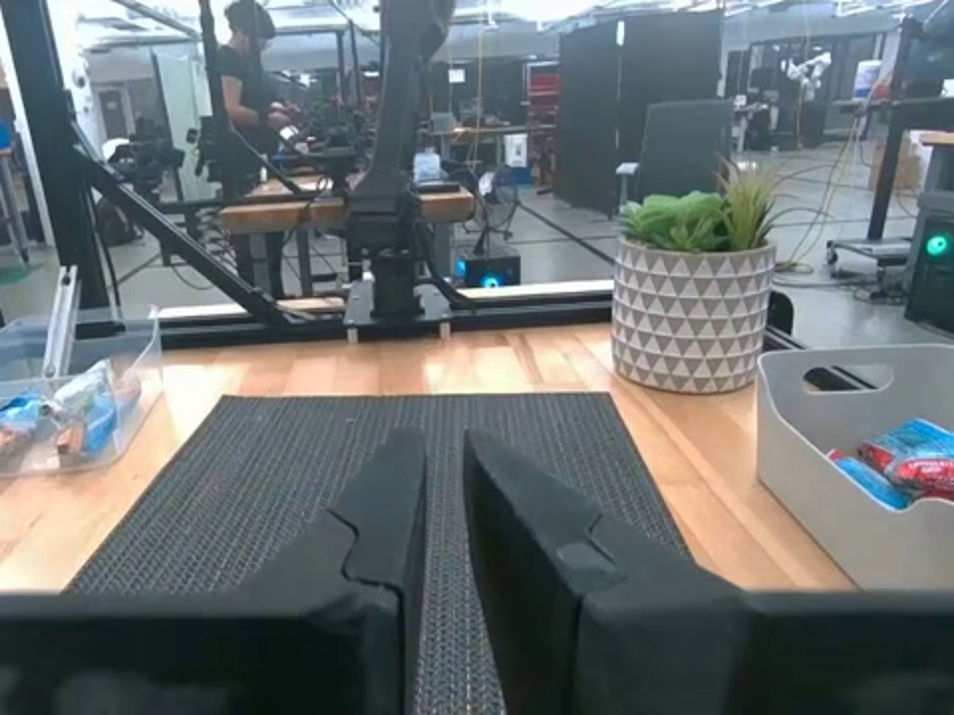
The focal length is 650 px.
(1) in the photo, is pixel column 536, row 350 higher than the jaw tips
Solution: Yes.
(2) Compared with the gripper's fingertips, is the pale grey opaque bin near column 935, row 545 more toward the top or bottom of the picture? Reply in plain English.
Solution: The pale grey opaque bin near column 935, row 545 is nearer the bottom of the picture than the gripper's fingertips.
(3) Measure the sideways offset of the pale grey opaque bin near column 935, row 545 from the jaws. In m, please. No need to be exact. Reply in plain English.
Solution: The left-right offset of the pale grey opaque bin near column 935, row 545 with respect to the end effector is 0.23 m right.
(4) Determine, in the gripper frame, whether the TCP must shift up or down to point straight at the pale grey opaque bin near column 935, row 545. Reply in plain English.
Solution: In the end effector's frame, the vertical direction toward the pale grey opaque bin near column 935, row 545 is down.
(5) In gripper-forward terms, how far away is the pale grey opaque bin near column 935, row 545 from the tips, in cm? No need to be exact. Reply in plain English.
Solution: In the gripper's forward direction, the gap from the tips to the pale grey opaque bin near column 935, row 545 measures 13 cm.
